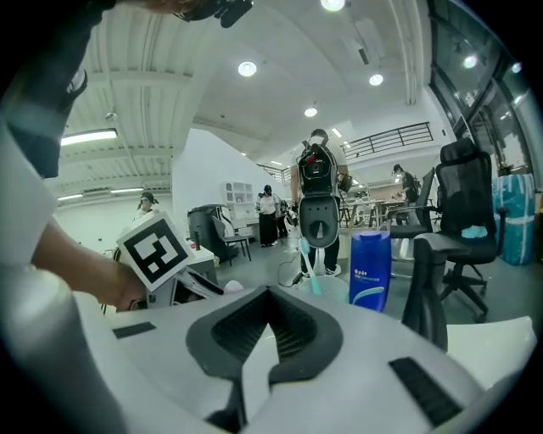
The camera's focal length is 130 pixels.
If I'm looking through this camera, how far away is the spot at pixel 380,146? Answer in a sentence.

The depth is 12 feet.

distance from camera to the spot at pixel 308,204? Answer in a sentence.

The camera is 3 feet from the spot at pixel 308,204.

Depth estimate for the spot at pixel 348,117, please. Answer in a sentence.

That's 14 feet.

Need depth of the spot at pixel 202,116 from the camera. Answer in a sentence.

I'd say 13 feet.

Measure the spot at pixel 348,117 to the spot at pixel 158,177, straight line. Answer in a sentence.

I get 25 feet.

How far is the spot at pixel 249,134 from me, looking through this camera? Tell me briefly.

About 19 feet from the camera.

Work out how far the spot at pixel 303,115 is from the camera's viewpoint. Tell me briefly.

Looks like 15 feet.

Say the depth of the spot at pixel 158,177. Tell me briefly.

10 feet, roughly.

